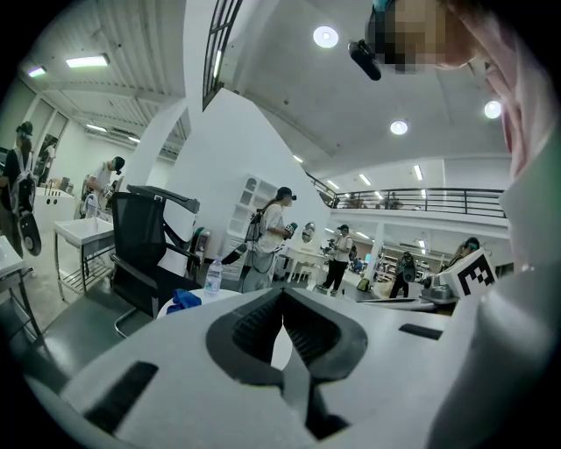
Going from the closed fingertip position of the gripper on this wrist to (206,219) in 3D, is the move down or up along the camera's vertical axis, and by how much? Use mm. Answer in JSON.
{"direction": "up", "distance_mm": 118}

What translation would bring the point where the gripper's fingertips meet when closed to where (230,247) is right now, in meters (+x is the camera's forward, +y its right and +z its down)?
(1.862, -0.772, 0.330)

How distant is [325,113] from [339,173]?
2746mm

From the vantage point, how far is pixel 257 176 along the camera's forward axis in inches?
102.09

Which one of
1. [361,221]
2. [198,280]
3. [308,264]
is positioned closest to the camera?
[198,280]

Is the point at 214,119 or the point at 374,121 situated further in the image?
the point at 374,121

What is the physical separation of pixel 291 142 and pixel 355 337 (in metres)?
7.054

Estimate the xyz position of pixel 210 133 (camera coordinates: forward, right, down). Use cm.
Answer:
(208.1, -132.6, -172.2)

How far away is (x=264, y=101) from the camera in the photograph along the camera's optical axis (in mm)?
4345

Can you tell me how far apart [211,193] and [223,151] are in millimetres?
847

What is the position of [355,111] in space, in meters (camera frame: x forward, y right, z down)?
(3.479, 2.687, -3.974)

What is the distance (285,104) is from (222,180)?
464.7 cm

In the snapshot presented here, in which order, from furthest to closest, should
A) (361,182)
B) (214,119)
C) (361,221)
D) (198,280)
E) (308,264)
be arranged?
(361,182), (361,221), (308,264), (214,119), (198,280)

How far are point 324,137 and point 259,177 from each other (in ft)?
15.769

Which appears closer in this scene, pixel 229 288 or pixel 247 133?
pixel 229 288

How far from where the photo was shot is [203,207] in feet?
7.203

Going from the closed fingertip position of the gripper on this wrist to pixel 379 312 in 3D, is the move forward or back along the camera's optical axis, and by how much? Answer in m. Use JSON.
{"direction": "back", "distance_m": 0.055}

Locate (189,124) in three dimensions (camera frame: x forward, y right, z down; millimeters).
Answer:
(1736, -1589, -1737)

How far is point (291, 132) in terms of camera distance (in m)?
5.630

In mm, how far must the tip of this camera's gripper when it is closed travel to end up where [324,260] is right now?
3621

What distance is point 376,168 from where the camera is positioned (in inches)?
201.91

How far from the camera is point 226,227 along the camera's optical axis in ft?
7.427

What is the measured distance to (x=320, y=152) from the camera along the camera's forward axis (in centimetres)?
601.6

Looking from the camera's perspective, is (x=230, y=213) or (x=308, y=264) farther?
(x=308, y=264)

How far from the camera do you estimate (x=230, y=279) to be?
2008 mm

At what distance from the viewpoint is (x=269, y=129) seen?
2609 mm

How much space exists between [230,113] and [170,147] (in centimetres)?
240.3
